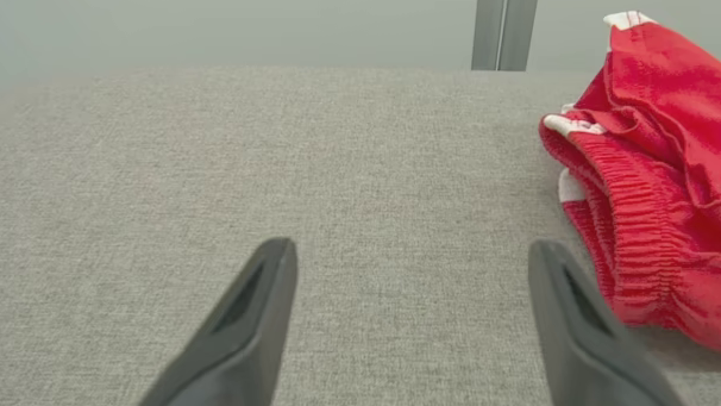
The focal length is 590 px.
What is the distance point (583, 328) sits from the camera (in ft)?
0.26

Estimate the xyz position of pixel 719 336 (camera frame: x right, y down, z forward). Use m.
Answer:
(0.120, 0.044, 0.185)

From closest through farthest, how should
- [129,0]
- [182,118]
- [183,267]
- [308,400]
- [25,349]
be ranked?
[308,400] → [25,349] → [183,267] → [182,118] → [129,0]

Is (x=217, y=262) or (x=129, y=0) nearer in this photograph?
(x=217, y=262)

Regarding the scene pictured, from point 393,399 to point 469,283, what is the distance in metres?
0.06

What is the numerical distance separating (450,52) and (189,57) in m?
0.34

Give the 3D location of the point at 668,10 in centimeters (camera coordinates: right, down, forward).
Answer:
(37.5, -23.5, 68.9)

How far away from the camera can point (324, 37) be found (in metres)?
0.75

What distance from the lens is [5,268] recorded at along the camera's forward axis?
25.8 centimetres

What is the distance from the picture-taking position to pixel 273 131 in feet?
1.14

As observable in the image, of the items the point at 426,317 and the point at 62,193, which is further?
the point at 62,193

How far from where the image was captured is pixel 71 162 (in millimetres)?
328

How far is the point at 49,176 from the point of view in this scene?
317mm

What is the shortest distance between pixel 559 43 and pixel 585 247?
1.806 feet

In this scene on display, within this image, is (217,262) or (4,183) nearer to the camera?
(217,262)

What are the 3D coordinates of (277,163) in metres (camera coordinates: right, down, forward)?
(-0.043, -0.021, 0.316)

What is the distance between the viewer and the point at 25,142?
1.173 ft

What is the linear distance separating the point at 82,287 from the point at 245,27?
56.5cm

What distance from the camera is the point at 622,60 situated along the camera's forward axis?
267mm

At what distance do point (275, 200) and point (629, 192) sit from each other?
161 millimetres

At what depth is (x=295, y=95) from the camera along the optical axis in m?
0.39

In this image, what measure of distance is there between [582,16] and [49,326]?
678 mm

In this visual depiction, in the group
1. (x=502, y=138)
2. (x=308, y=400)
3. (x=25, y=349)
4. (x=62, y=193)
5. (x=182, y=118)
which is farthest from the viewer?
(x=182, y=118)
